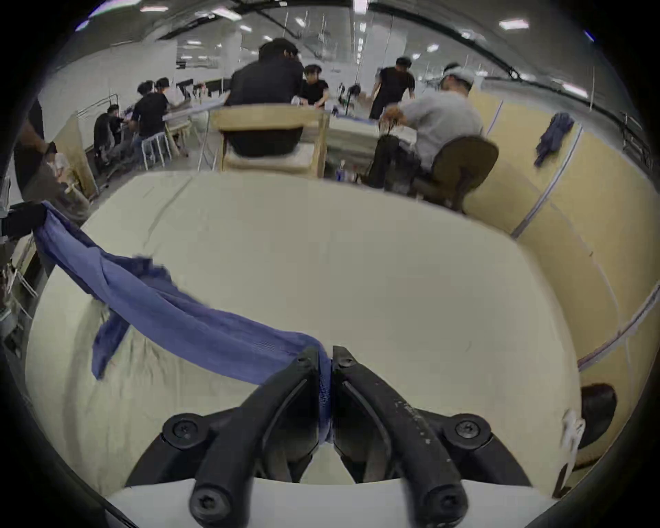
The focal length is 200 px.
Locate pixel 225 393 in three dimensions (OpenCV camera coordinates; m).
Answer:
(-0.140, 0.172, 0.199)

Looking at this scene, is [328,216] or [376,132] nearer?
[328,216]

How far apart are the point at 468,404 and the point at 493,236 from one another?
2.141 feet

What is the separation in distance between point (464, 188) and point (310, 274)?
3.598ft

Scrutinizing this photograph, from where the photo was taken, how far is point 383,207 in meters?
0.55

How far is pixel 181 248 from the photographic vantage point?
34.1 cm

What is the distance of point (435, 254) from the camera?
444 millimetres

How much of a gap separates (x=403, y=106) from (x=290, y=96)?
0.68 meters

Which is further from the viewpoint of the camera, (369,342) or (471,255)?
(471,255)

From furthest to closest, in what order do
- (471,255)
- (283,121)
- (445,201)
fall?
1. (445,201)
2. (283,121)
3. (471,255)

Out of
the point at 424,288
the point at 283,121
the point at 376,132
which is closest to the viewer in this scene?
the point at 424,288

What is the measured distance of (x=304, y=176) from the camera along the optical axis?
2.788ft

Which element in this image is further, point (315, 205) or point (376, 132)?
point (376, 132)

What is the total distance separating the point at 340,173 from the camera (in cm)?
148.8

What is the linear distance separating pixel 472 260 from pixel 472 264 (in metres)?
0.02

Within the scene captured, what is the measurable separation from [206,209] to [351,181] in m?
1.38

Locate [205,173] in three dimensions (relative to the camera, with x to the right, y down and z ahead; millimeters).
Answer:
(-460, -336, 571)

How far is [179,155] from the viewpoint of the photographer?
6.254 ft

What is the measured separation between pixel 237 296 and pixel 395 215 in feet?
1.51

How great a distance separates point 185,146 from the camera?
212.5cm

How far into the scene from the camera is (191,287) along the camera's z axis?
0.29m

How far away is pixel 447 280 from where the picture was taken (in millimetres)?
391

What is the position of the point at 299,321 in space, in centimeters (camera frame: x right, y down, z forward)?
(-4.7, 8.8, 28.8)
